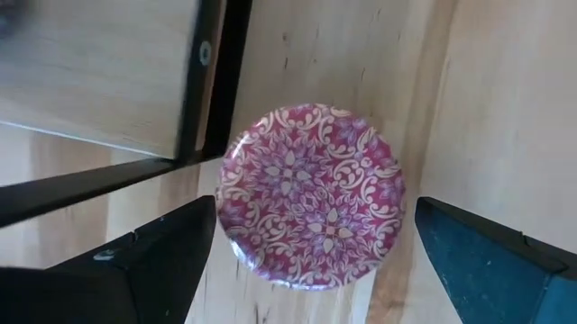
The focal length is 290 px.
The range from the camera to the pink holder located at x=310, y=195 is 95 millimeters.
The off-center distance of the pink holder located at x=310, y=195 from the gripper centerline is 4 millimeters left.
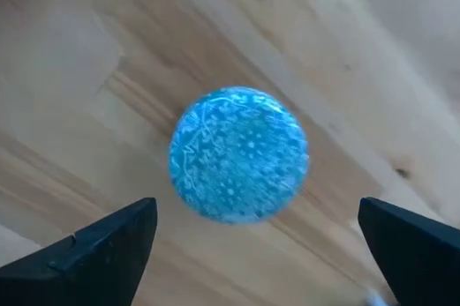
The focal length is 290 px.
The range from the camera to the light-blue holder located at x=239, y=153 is 123 millimeters.
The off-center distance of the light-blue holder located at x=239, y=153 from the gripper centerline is 9 millimeters left.
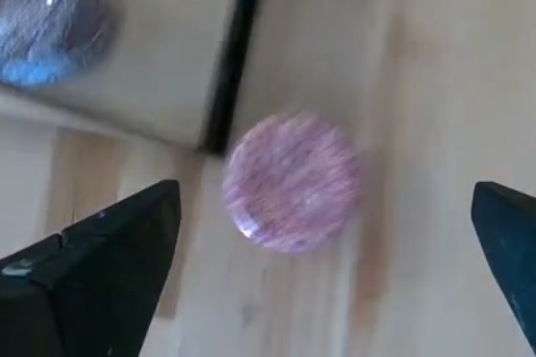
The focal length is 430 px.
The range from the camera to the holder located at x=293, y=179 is 196 millimeters.
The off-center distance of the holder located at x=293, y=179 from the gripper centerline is 9 millimeters left.
